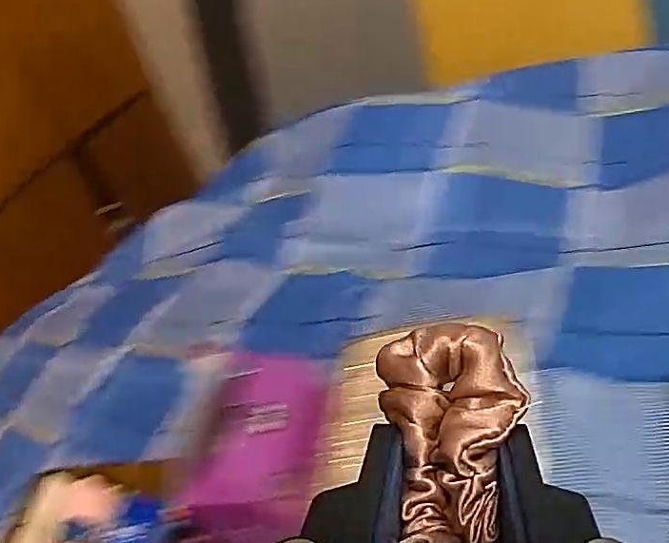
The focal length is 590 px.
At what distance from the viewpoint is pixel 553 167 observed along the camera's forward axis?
675mm

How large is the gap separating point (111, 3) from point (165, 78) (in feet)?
0.92

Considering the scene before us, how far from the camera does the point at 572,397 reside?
1.305 ft

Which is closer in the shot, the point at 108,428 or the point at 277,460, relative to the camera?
the point at 277,460

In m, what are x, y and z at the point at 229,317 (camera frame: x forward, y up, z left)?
(0.685, -0.053, 0.125)

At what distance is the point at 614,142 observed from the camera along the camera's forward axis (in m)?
0.68

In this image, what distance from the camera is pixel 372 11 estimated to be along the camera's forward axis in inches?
39.07

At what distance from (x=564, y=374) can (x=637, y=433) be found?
80 mm

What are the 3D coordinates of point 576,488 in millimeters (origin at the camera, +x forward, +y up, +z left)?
(339, -143, -154)

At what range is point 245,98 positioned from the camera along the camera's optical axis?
1.28 m

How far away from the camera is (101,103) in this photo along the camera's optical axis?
141.1 centimetres

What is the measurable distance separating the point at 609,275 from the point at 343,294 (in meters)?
0.28

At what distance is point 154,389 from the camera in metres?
0.63

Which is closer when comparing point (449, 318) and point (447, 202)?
point (449, 318)

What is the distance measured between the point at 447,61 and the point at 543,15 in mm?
187

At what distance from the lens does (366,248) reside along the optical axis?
69.6cm

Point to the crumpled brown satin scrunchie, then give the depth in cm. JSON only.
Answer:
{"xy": [452, 477], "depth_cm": 10.5}

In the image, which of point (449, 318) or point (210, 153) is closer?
point (449, 318)
